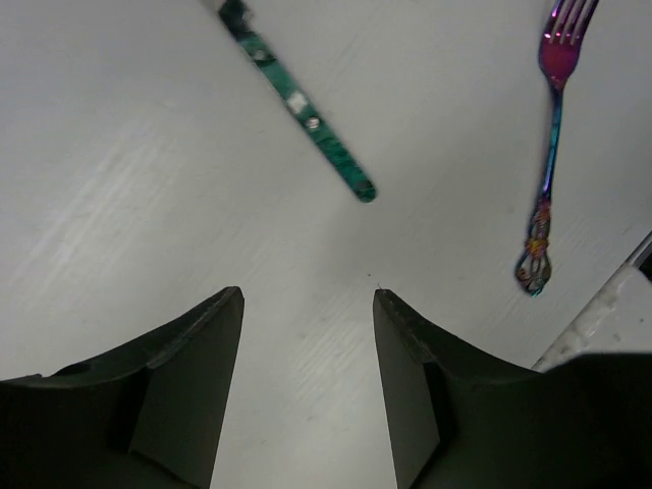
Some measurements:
Should you shift left or right to be lined up with the pink iridescent fork near column 553, row 133?
=> Right
Still short of the teal-handled knife near column 306, row 112 after the jaws advance 17 centimetres straight ahead? Answer yes or no.
=> No
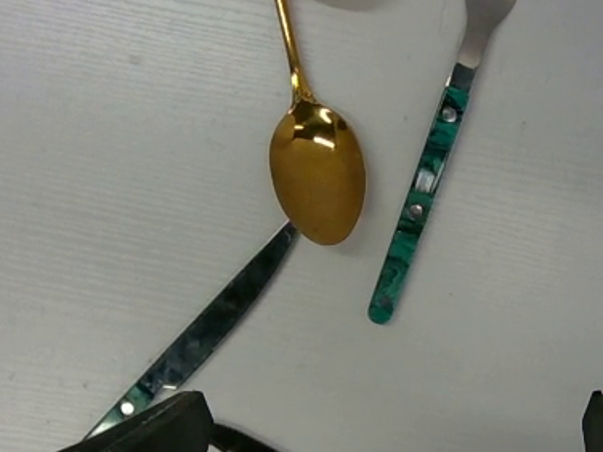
Should you shift left or right to be lined up with the gold spoon near column 319, row 175?
=> Left
Still short of the gold spoon near column 319, row 175 after the jaws advance 10 centimetres straight ahead? Answer yes or no.
=> Yes
